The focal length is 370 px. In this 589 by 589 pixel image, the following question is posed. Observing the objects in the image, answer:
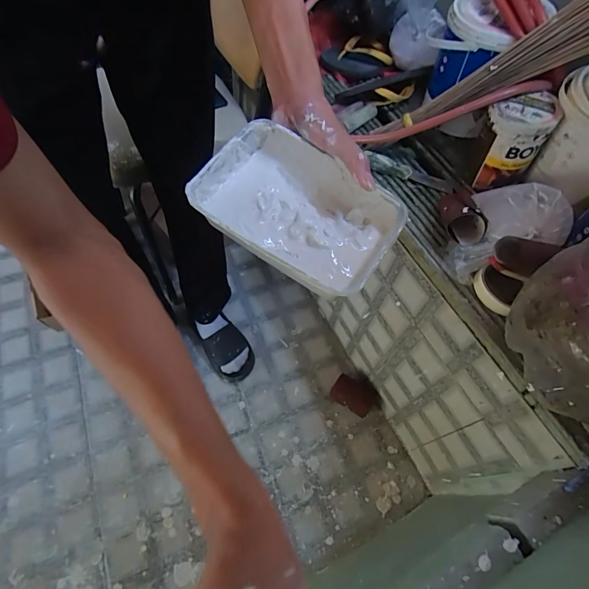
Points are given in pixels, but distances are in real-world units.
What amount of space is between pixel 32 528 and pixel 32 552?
0.046 meters

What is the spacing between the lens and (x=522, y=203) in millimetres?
568

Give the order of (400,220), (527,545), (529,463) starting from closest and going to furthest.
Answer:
(400,220) → (527,545) → (529,463)

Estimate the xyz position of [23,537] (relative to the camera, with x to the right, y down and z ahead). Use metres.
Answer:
(-0.605, 0.542, 0.822)

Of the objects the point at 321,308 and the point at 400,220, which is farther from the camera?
the point at 321,308

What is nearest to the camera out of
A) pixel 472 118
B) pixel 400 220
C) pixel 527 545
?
pixel 400 220

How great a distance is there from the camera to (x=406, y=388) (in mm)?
837

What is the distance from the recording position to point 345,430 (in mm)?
985

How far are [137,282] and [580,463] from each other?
0.582 m

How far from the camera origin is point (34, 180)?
264mm

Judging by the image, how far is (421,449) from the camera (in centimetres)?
87.4

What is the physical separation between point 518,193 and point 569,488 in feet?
1.367

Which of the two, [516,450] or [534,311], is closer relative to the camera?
[534,311]

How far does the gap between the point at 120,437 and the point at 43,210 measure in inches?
33.15

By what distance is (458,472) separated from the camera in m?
0.768

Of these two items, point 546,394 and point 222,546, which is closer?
point 222,546

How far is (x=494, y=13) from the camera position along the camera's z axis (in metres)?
0.624

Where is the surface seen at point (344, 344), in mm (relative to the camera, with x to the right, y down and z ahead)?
(148, 146, 1081)

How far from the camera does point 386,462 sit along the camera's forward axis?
94.9 cm

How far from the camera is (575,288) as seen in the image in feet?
1.320

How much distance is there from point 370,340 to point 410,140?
0.461 metres

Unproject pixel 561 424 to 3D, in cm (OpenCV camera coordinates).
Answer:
(35.6, 17.3, 49.1)

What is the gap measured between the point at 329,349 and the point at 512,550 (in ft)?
2.274
